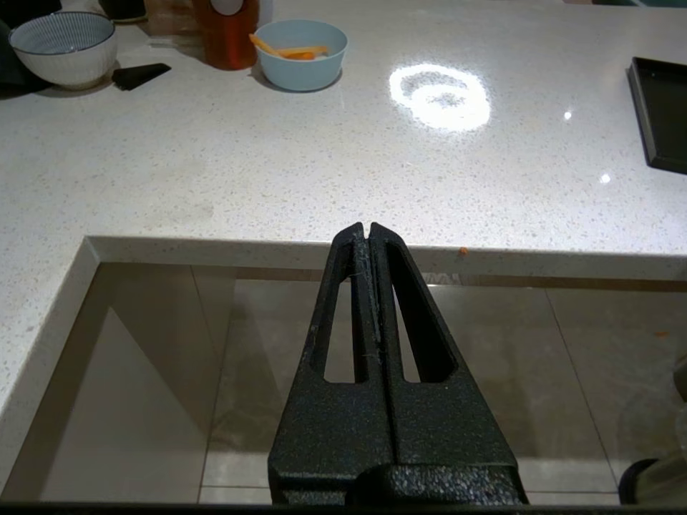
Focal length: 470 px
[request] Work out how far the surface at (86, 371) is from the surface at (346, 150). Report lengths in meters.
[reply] About 0.350 m
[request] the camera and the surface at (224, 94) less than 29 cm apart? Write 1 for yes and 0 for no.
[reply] 0
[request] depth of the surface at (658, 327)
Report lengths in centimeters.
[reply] About 147.1 cm
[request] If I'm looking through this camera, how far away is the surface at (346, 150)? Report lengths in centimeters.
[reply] About 51.1 cm
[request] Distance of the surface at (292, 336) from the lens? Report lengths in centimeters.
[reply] About 137.3 cm
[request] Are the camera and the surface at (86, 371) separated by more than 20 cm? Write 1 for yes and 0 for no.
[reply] 1
